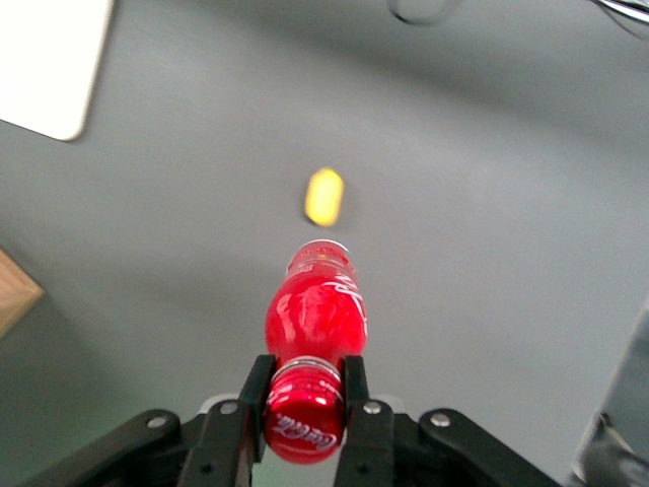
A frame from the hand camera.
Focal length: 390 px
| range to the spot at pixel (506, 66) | 62.1 cm |
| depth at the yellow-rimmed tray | not in frame |
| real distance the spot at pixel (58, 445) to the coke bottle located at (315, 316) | 81.4 cm |
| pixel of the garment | not in frame |
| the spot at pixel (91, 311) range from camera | 68.2 cm |
